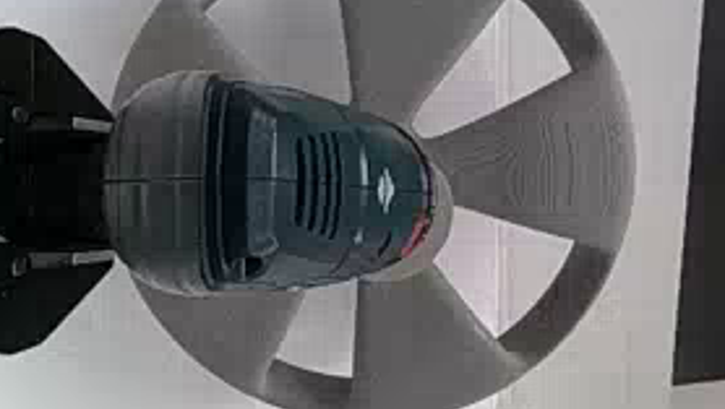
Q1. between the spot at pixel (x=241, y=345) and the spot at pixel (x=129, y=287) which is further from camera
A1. spot at pixel (x=129, y=287)

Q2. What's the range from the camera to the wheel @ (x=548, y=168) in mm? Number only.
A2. 299

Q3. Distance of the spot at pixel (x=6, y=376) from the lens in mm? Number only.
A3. 389

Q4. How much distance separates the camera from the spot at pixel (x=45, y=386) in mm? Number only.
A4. 395

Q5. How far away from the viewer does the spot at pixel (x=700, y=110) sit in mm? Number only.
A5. 1081

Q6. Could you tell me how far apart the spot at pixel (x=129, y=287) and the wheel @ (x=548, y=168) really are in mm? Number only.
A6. 285

